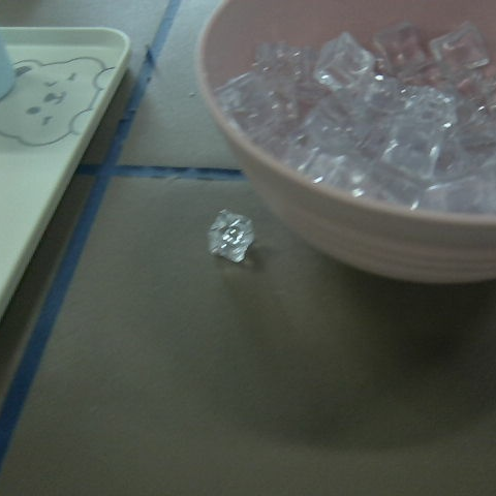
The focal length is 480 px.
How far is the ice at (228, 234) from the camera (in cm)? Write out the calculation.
Actual span ≈ 2.6 cm
Endpoints: (209, 227), (250, 243)
Apparent span = √((250 − 209)² + (243 − 227)²) = 44 px
Depth = focal length × actual span / apparent span = 480 × 2.6 / 44 = 28.4 cm
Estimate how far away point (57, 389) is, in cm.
22.3
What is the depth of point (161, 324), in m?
0.240
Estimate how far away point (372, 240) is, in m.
0.149
